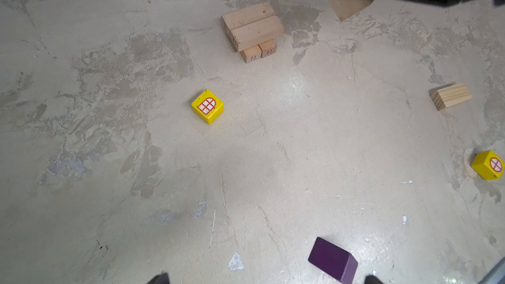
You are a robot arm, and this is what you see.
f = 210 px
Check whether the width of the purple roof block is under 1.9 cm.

nope

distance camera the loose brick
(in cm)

34.1

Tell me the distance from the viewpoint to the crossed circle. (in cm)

31.0

